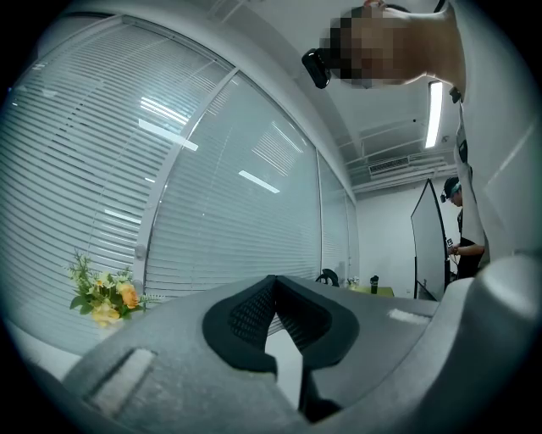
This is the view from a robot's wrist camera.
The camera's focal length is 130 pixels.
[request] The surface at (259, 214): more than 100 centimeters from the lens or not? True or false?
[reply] false
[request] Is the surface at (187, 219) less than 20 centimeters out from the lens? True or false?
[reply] false
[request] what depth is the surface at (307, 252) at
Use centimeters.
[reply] about 85.8 centimeters
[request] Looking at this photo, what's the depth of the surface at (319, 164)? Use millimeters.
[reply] about 1312 millimeters
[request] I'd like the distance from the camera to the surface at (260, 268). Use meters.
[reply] about 0.562 meters
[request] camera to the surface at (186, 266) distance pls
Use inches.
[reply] about 13.9 inches
